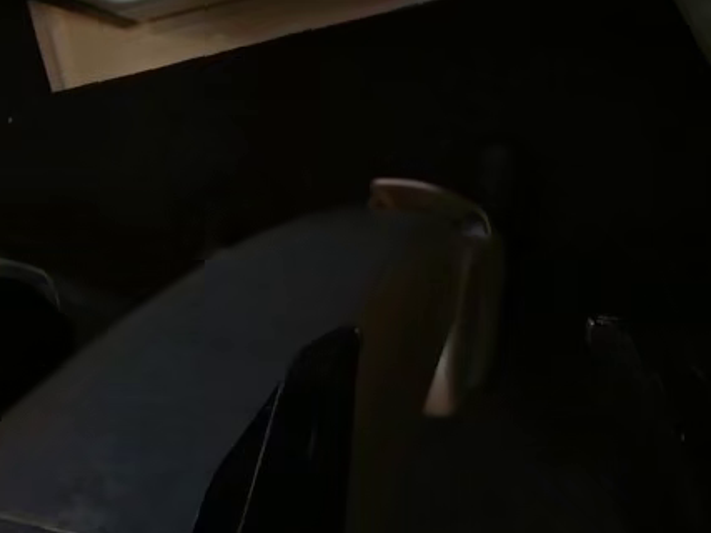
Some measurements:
What is the depth value of the point at (x=29, y=517)? 0.119 meters.
What is the depth value of the point at (x=603, y=338)? 0.103 meters.
What is the depth value of the point at (x=223, y=67)? 0.664 meters.
What is the depth value of the point at (x=180, y=47)? 0.673 meters.
What is the depth value of the point at (x=67, y=2)? 0.562 meters.
What is the depth value of the point at (x=235, y=523)? 0.075 meters.
